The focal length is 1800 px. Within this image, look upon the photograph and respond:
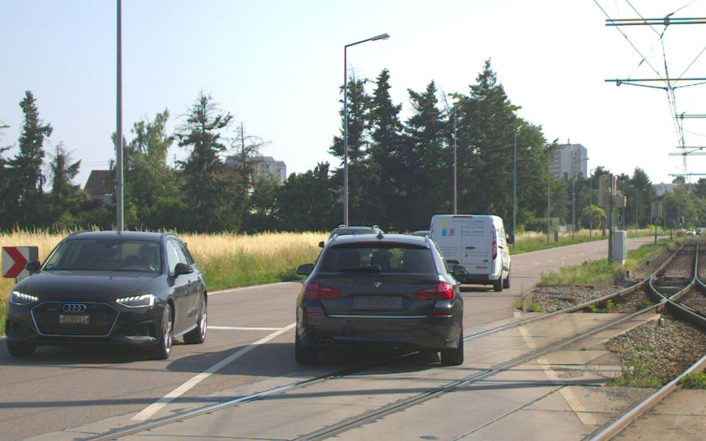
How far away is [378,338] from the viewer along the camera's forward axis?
18.5 m

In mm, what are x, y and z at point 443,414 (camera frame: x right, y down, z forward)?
(742, 1572, 14640)

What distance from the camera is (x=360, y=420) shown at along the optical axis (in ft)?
46.3

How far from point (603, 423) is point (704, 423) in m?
0.78

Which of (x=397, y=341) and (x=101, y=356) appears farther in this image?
(x=101, y=356)

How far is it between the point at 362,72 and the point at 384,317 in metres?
48.5

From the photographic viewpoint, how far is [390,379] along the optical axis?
17921mm

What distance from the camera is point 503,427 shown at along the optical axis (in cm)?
1366

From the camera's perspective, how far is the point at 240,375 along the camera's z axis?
18157mm

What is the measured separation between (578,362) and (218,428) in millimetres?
7427

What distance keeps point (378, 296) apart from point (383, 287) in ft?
0.35

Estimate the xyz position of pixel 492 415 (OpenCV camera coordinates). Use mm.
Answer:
(1148, 1585, 14694)

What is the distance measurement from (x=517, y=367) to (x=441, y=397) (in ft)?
11.3

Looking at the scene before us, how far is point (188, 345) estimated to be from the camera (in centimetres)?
2081

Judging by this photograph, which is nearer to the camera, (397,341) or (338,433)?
(338,433)

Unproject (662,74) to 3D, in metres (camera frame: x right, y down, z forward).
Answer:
(8.62, -4.04, 50.03)

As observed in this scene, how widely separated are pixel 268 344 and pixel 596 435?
961 cm

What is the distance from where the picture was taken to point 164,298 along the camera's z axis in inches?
806

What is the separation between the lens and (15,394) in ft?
51.6

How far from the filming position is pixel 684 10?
164ft

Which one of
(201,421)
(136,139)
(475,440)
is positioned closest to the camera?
(475,440)

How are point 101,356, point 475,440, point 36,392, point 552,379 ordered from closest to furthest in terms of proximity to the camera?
point 475,440
point 36,392
point 552,379
point 101,356

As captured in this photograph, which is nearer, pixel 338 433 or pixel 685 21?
pixel 338 433
